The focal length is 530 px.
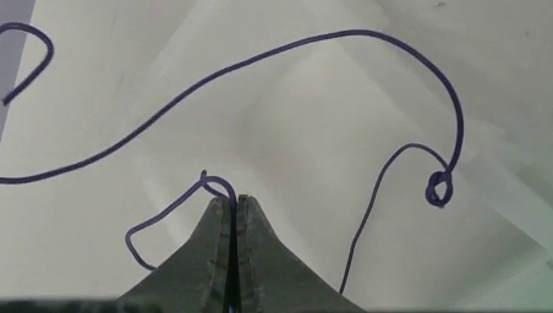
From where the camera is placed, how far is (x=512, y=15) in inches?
8.78

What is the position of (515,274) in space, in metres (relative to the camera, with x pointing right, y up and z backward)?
(0.094, -0.046, -0.218)

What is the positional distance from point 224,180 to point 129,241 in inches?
3.58

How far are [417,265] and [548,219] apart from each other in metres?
0.056

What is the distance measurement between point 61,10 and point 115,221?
17.4 centimetres

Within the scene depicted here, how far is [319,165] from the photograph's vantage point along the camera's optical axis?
0.267m

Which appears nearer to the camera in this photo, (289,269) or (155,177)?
(289,269)

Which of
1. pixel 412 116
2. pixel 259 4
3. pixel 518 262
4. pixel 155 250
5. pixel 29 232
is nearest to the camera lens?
pixel 518 262

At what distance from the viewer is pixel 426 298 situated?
23.8cm

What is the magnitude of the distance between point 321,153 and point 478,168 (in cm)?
7.5

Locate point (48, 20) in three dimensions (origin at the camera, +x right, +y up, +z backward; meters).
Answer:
(-0.185, 0.110, -0.406)

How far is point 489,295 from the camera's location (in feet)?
0.731

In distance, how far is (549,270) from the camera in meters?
0.211

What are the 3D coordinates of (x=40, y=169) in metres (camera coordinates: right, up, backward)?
(-0.189, -0.010, -0.406)

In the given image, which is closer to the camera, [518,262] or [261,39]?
[518,262]

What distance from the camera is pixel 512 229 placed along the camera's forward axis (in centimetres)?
21.9

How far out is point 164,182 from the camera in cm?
32.6

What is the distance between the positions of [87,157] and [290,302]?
32.8 cm

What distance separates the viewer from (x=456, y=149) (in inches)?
9.13

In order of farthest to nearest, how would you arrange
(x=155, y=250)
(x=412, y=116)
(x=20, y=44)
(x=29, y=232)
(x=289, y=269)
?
(x=20, y=44)
(x=29, y=232)
(x=155, y=250)
(x=412, y=116)
(x=289, y=269)

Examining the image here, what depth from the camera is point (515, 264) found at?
0.218m

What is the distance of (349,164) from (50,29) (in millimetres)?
280

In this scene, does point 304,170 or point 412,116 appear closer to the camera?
point 412,116
